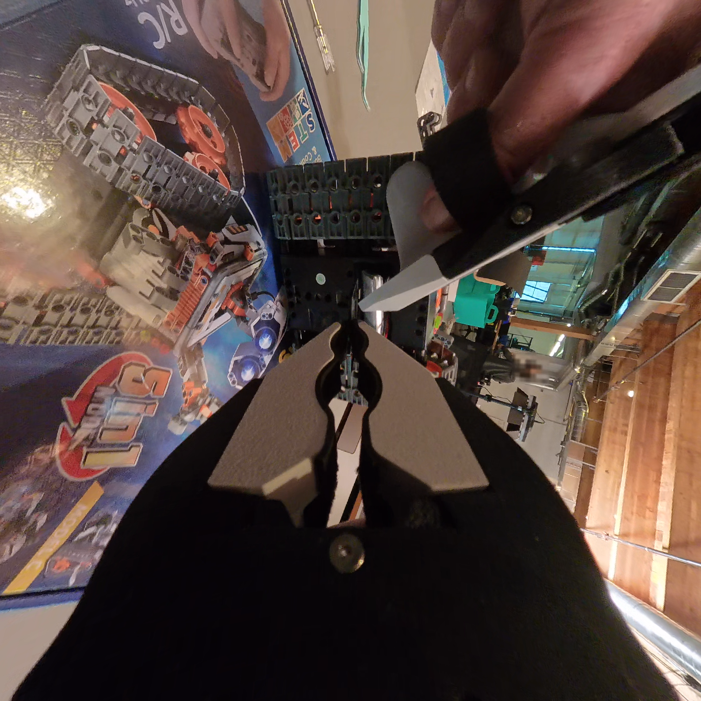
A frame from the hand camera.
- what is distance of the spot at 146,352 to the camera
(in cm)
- 14.8cm
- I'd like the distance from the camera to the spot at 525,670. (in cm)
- 3.8cm
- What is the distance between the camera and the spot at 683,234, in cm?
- 343.0cm
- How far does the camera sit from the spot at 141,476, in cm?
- 16.0cm
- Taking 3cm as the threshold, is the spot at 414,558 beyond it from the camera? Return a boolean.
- True
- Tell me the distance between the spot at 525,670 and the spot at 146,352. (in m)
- 0.171m
